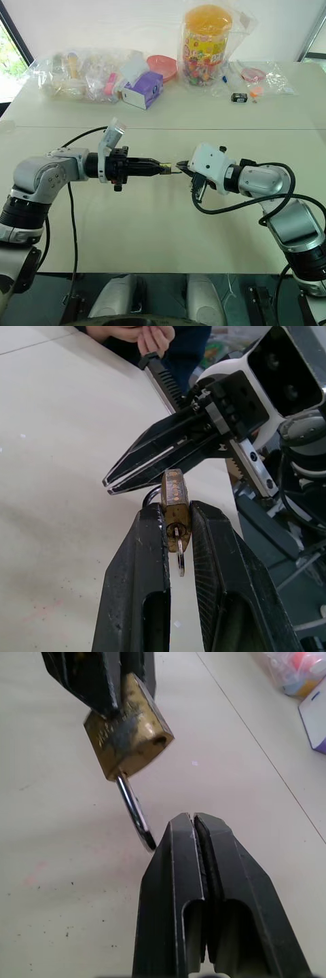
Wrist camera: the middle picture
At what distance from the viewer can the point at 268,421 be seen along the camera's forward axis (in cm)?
14.9

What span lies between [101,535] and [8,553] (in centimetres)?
7.2

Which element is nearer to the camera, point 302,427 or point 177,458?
point 177,458

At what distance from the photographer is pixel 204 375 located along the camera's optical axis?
172mm

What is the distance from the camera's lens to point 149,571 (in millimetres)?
62

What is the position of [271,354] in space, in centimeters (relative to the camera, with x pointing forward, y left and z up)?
(12.6, -5.0, 6.3)

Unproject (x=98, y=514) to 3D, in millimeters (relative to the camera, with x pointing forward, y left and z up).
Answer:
(236, 57, -23)

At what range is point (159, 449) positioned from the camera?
0.434ft

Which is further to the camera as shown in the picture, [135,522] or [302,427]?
[302,427]

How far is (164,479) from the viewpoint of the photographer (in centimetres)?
10.9

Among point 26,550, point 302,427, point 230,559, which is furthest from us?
point 302,427

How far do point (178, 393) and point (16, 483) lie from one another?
0.147 metres

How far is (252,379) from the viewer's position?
5.46 inches

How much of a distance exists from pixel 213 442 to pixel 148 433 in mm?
43

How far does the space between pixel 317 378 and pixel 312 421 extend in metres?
0.153

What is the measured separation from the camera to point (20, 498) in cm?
20.6

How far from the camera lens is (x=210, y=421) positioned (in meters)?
0.151

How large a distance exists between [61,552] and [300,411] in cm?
17.5

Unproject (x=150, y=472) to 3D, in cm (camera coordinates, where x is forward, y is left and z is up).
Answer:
(12.5, 0.6, 0.8)

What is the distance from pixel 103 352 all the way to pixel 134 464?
55.3cm

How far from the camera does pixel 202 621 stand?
7.1 centimetres

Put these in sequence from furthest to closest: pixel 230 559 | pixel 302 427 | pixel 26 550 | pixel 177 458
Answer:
1. pixel 302 427
2. pixel 26 550
3. pixel 177 458
4. pixel 230 559

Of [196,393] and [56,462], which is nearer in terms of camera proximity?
[196,393]
